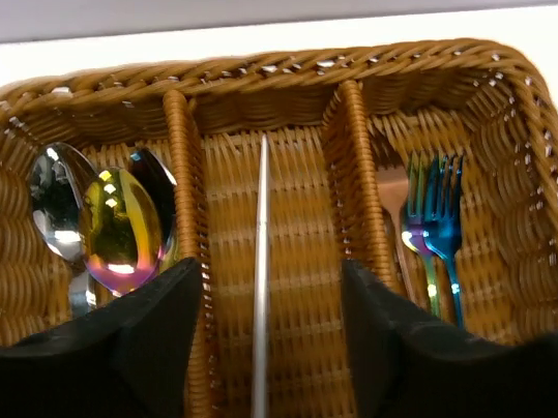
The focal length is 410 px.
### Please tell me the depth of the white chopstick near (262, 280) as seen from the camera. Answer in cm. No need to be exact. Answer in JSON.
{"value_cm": 23}

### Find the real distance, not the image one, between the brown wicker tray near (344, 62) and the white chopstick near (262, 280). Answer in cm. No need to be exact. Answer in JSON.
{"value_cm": 12}

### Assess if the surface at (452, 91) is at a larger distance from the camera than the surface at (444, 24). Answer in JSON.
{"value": false}

